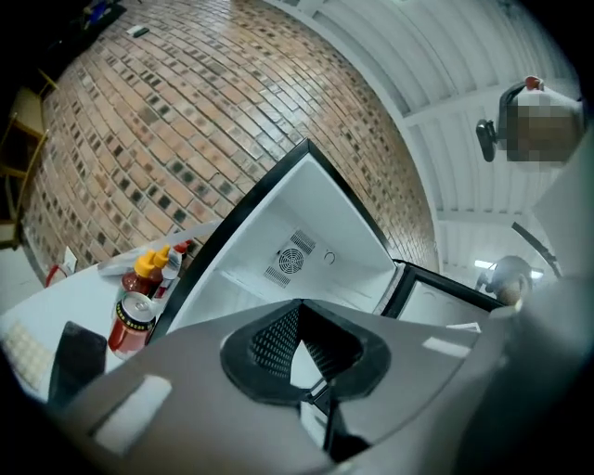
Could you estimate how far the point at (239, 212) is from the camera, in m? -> 0.181 m
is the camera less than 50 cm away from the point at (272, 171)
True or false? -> true
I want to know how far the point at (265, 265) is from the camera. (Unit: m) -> 0.406 m
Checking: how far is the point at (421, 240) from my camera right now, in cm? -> 125.4 cm
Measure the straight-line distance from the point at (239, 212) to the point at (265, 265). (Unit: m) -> 0.258 m
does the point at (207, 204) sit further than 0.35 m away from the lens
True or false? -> true
